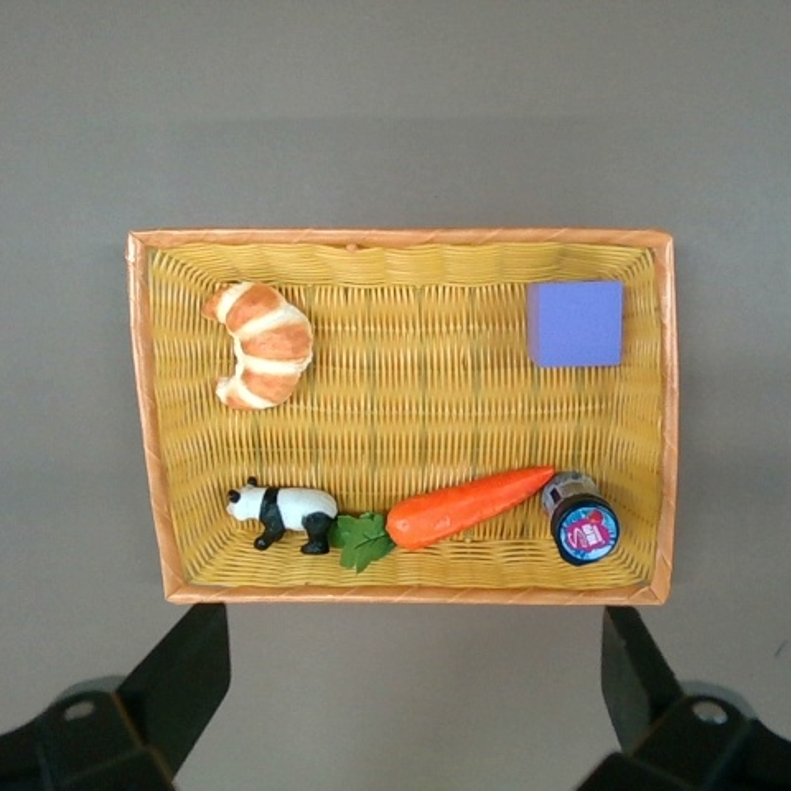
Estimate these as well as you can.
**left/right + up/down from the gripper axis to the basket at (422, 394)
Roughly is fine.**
2 cm to the left, then 4 cm up.

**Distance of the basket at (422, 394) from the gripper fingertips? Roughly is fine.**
Approx. 37 cm.

